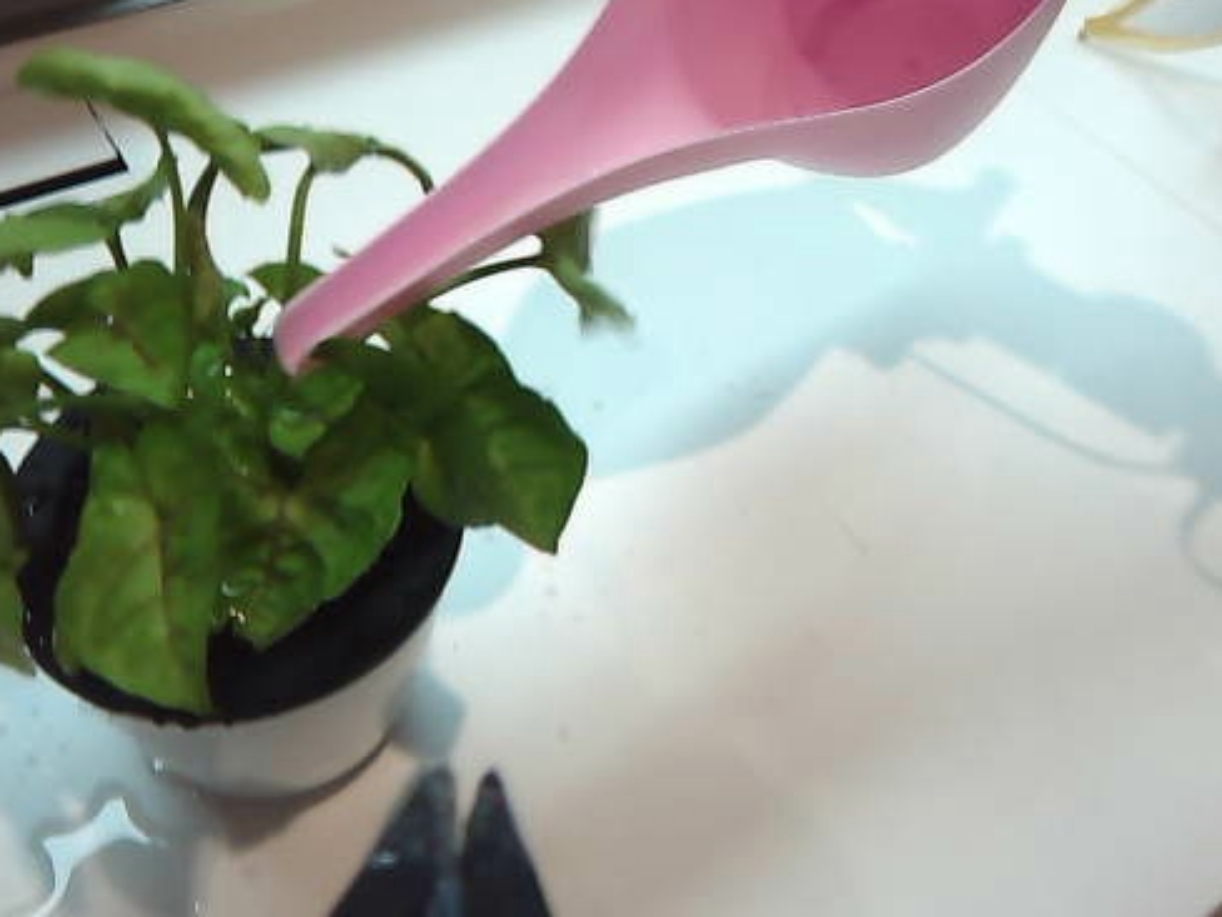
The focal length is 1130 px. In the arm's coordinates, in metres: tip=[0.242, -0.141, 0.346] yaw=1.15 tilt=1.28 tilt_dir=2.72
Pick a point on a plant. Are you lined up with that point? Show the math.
Plant: pixel (249, 482)
Spot straight below the gripper: below the picture
Gap right in the picture ~ -0.062 m
Gap up in the picture ~ 0.120 m
Picture right, in the arm's axes = (cos(yaw), sin(yaw)) = (cos(1.15), sin(1.15)) = (0.408, 0.913)
Picture up, in the arm's axes = (-sin(yaw), cos(yaw)) = (-0.913, 0.408)
Move = gap right * picture right + gap up * picture up = -0.062 * (0.408, 0.913) + 0.120 * (-0.913, 0.408) = (-0.135, -0.008) m
Goal = tip + move = (0.242, -0.141) + (-0.135, -0.008) = (0.107, -0.149) m
Length of the move = sqrt((-0.135)**2 + (-0.008)**2) = 0.135 m
Lined up (within 0.02 m)? 0.135 >= 0.02, so no
